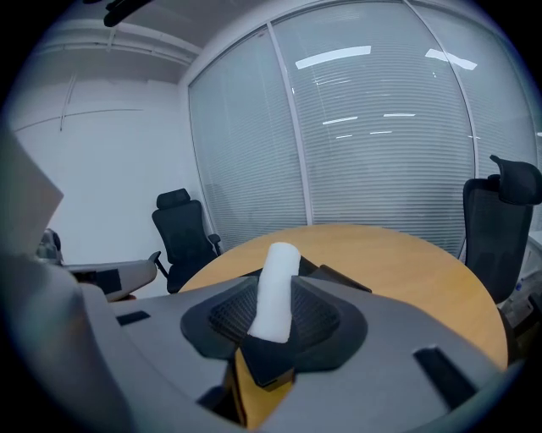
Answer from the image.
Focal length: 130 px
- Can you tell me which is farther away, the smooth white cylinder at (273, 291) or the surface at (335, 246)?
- The surface at (335, 246).
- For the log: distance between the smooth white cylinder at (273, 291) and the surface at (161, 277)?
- 58.8 in.
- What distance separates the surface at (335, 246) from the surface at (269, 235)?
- 13.6 in.
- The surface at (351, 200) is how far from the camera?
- 24.3 in.
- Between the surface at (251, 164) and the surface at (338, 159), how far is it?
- 21.7 in.
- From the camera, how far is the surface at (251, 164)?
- 33.3 in.
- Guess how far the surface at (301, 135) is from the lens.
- 24.9 in.
